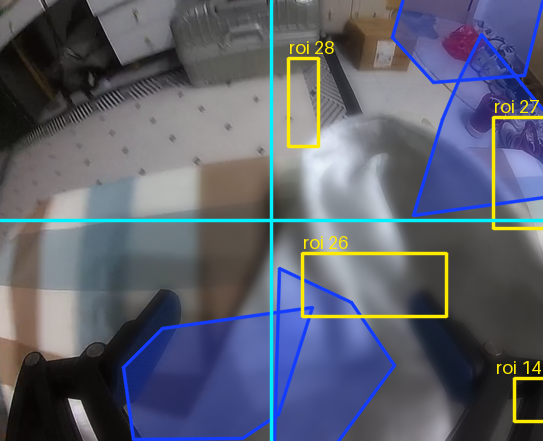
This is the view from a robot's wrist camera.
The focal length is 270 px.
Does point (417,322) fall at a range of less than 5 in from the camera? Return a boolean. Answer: true
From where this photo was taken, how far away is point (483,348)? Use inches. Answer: 2.2 in
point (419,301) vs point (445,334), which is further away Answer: point (419,301)
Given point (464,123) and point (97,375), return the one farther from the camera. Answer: point (464,123)
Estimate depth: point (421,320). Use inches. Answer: 3.5 in
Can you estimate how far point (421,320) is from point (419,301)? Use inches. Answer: 0.3 in
